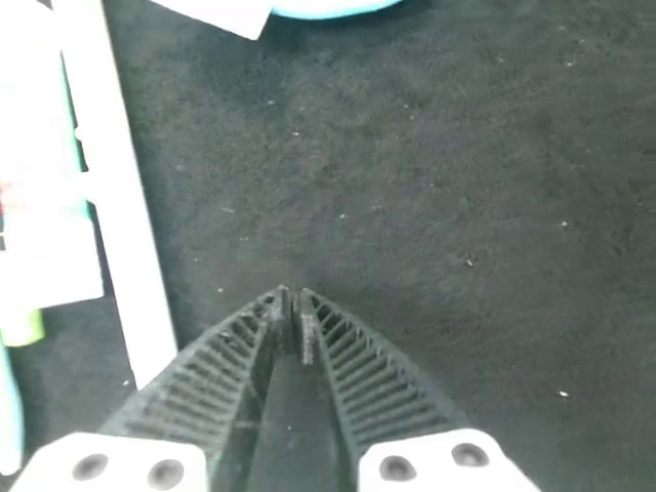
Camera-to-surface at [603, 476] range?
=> 137 mm
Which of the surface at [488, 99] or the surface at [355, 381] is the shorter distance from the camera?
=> The surface at [355, 381]
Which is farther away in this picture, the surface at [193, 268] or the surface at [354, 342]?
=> The surface at [193, 268]
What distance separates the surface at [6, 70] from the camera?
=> 130 mm
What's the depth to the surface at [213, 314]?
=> 134 mm
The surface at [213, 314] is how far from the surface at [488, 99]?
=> 104 mm
